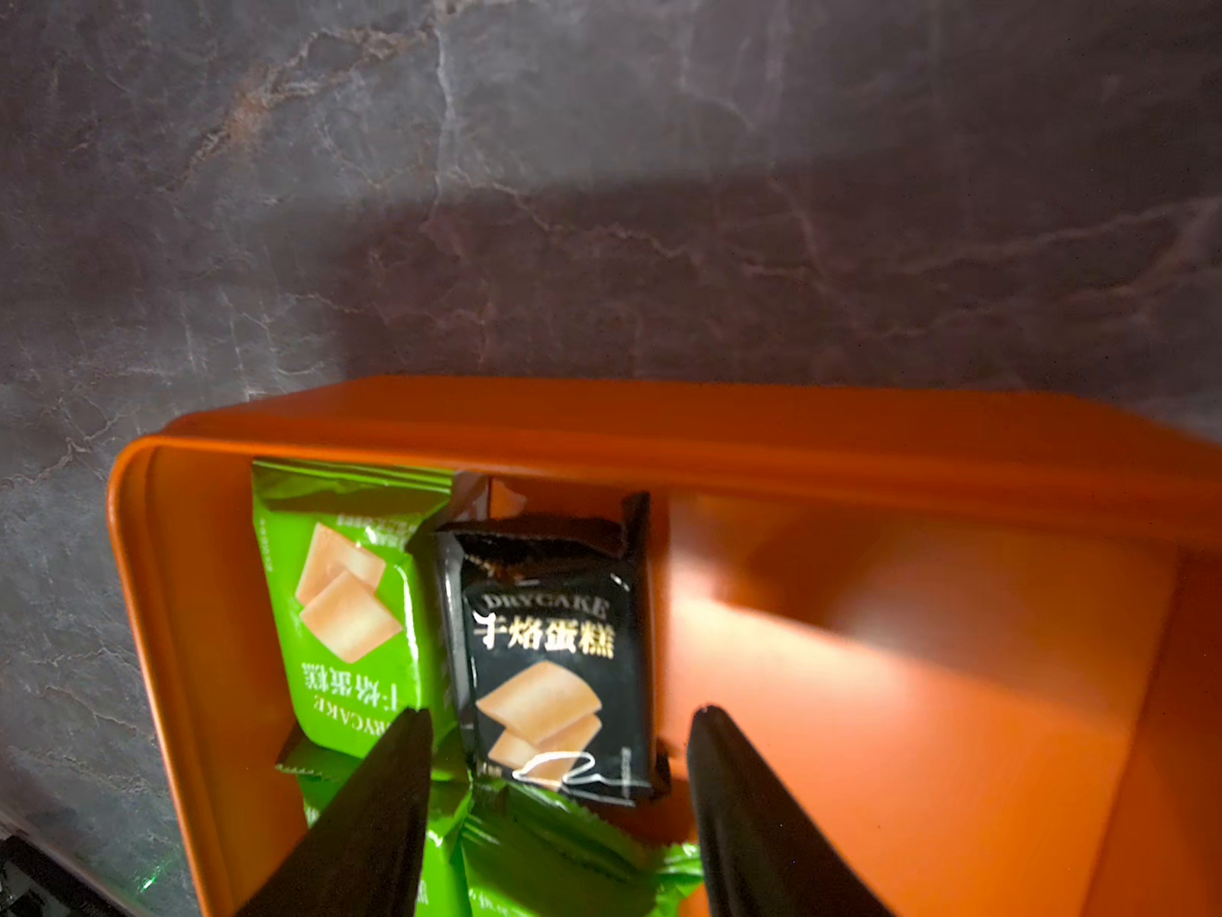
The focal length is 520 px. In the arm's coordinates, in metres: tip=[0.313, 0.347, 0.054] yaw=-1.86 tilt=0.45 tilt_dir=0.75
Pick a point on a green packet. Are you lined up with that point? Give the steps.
Green packet: pixel (336, 517)
Going straight down, the gripper lands at: (598, 663)
Error right in the image ~ -0.058 m
Error up in the image ~ 0.030 m
Image right, in the arm's axes = (cos(yaw), sin(yaw)) = (cos(-1.86), sin(-1.86)) = (-0.285, -0.958)
Image up, in the arm's axes = (-sin(yaw), cos(yaw)) = (0.958, -0.285)
Move = error right * image right + error up * image up = -0.058 * (-0.285, -0.958) + 0.030 * (0.958, -0.285) = (0.045, 0.047) m
New position = tip + move = (0.313, 0.347) + (0.045, 0.047) = (0.358, 0.394) m
Distance to move = sqrt(0.045**2 + 0.047**2) = 0.065 m
Lined up (within 0.02 m)? 0.065 >= 0.02, so no
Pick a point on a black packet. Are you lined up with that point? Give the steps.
Black packet: pixel (544, 578)
Going straight down, the gripper lands at: (598, 663)
Error right in the image ~ -0.012 m
Error up in the image ~ 0.019 m
Image right, in the arm's axes = (cos(yaw), sin(yaw)) = (cos(-1.86), sin(-1.86)) = (-0.285, -0.958)
Image up, in the arm's axes = (-sin(yaw), cos(yaw)) = (0.958, -0.285)
Move = error right * image right + error up * image up = -0.012 * (-0.285, -0.958) + 0.019 * (0.958, -0.285) = (0.022, 0.006) m
New position = tip + move = (0.313, 0.347) + (0.022, 0.006) = (0.335, 0.353) m
Distance to move = sqrt(0.022**2 + 0.006**2) = 0.023 m
Lined up (within 0.02 m)? 0.023 >= 0.02, so no
